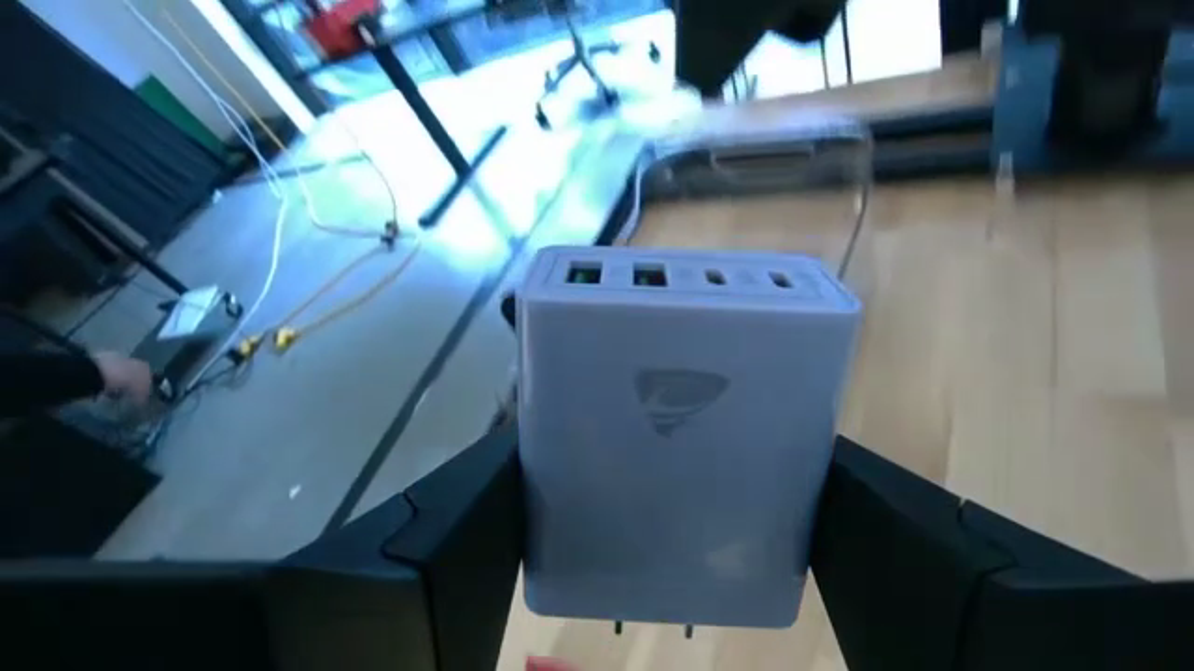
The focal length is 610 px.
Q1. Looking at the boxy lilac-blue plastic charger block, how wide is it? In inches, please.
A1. 1.8 inches

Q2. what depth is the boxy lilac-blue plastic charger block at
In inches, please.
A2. 3.4 inches

